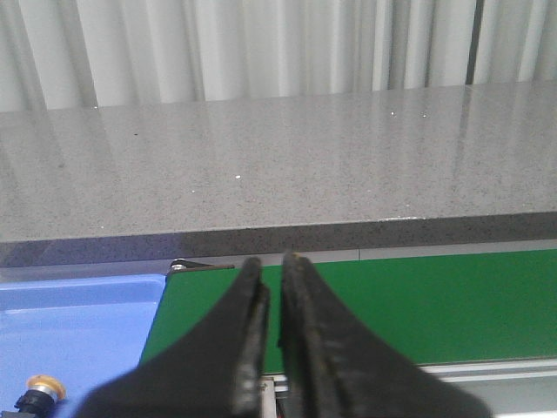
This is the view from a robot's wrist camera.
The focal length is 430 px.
**how far apart the point at (x=80, y=199) and the point at (x=328, y=207)
(1) 36 cm
(2) 57 cm**
(1) 36 cm

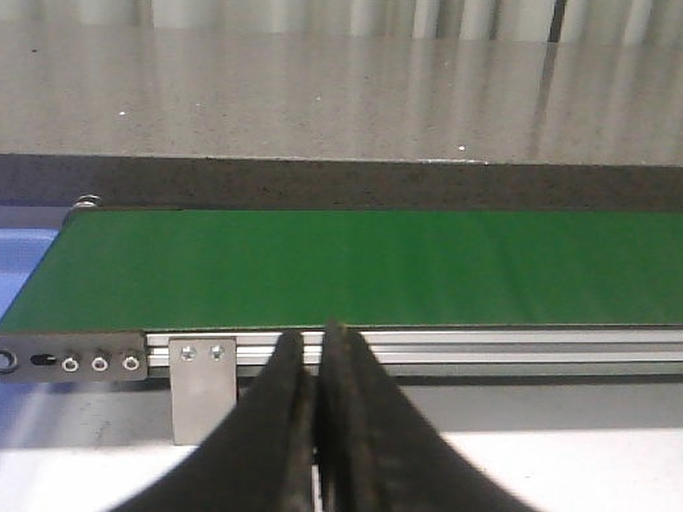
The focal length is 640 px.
**how far apart the point at (x=498, y=178) and the point at (x=519, y=11)
(1) 69 cm
(2) 109 cm**
(1) 69 cm

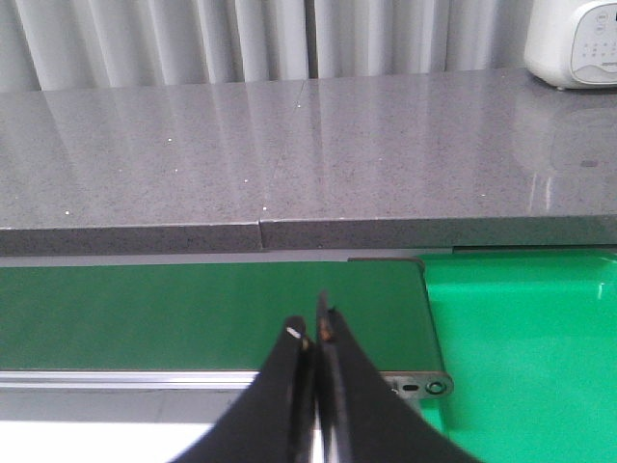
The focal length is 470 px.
**how far apart the point at (x=599, y=346) and the point at (x=523, y=228)
(1) 23 cm
(2) 14 cm**
(2) 14 cm

